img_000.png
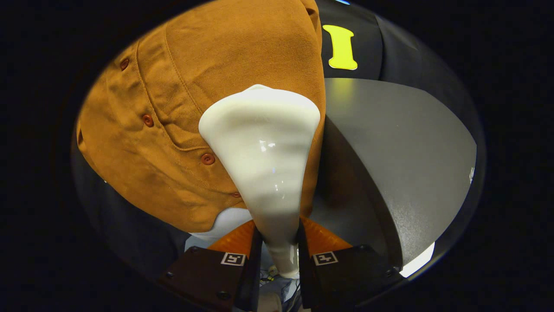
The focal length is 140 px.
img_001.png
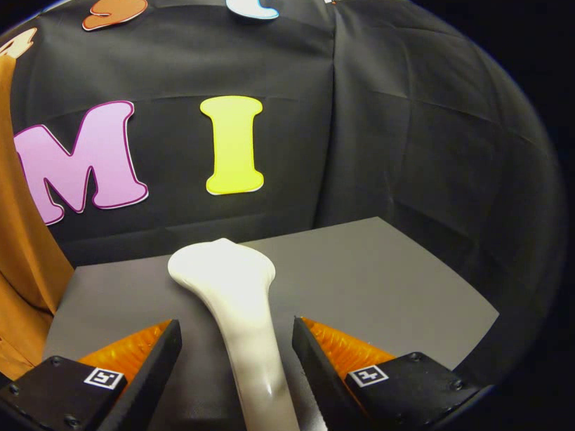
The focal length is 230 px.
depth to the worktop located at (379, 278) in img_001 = 248 mm
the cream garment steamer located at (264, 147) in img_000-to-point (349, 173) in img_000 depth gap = 21 mm
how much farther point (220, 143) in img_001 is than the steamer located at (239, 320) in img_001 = 475 mm
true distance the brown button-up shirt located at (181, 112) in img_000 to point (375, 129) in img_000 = 182 mm
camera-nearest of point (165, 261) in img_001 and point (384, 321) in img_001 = point (384, 321) in img_001
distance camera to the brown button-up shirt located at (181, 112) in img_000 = 93 mm
